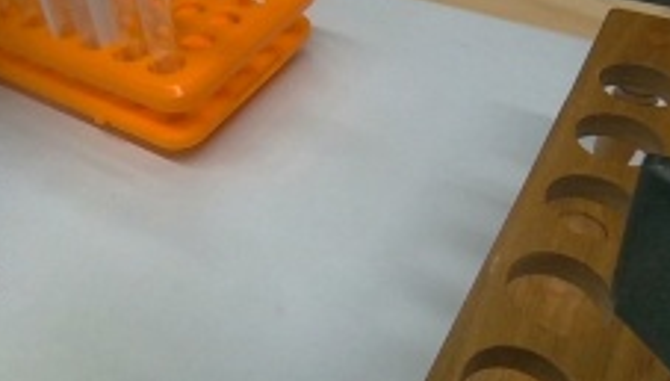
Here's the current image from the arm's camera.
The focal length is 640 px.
Q1. What depth would a depth sensor at the camera report for pixel 270,352?
A1. 237 millimetres

Q2. Which is more close to camera, pixel 178,36 or pixel 13,285?
A2. pixel 13,285

Q3. Pixel 358,361 and pixel 7,72: how much farther off is the second one?
A3. 92 millimetres

Q4. Estimate the real-world distance between pixel 178,36 and pixel 13,285.
A4. 138 millimetres

Q5. What's the depth of pixel 429,276 in this frame?
A5. 264 millimetres

Q6. What's the distance from my viewpoint to pixel 45,208?
A6. 283 millimetres

Q7. Can you estimate how far pixel 429,276 is from pixel 45,208?
A7. 173 millimetres

